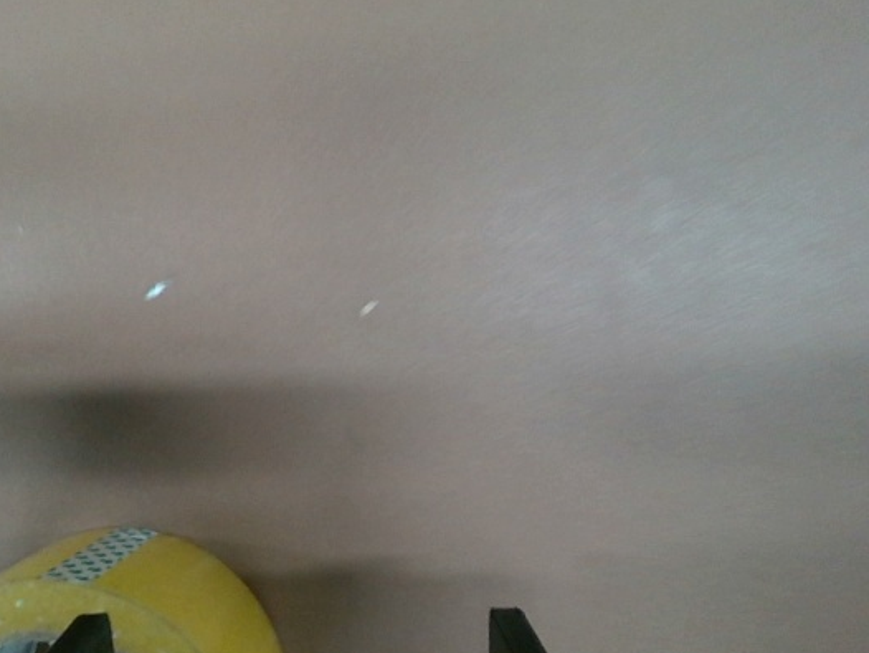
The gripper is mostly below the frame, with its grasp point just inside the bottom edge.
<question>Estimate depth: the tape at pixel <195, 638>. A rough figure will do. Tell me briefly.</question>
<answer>Approximately 6 in.</answer>
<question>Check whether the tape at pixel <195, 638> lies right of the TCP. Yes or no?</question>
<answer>No.</answer>
